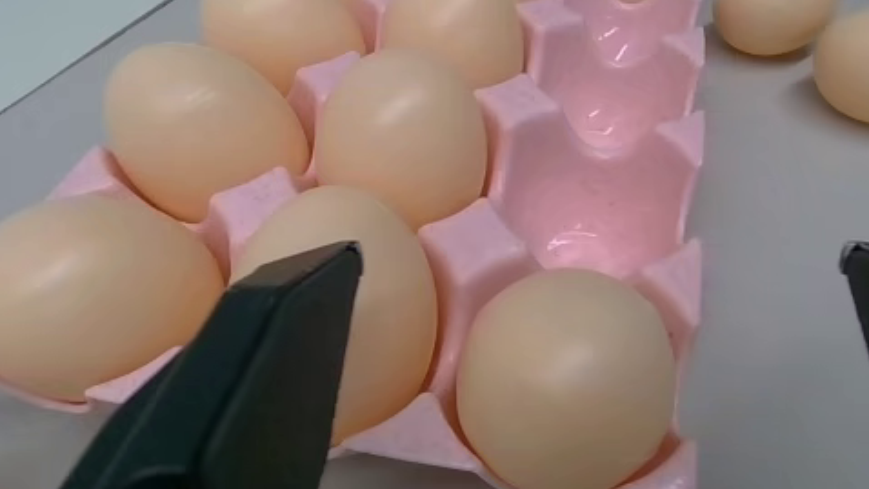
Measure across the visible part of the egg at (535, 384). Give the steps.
True size ≈ 3.7 cm
Edges: (457, 384), (675, 384)
Size in the image = 675 − 457 = 218 px
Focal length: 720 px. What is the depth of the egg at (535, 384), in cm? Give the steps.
Depth = focal length × true size ÷ size in the image = 720 × 3.7 ÷ 218 = 12.2 cm
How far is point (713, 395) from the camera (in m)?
0.16
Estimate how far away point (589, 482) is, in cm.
11.5
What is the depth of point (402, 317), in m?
0.13
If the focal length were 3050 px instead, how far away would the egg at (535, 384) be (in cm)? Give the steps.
Depth = focal length × true size ÷ size in the image = 3050 × 3.7 ÷ 218 = 51.8 cm
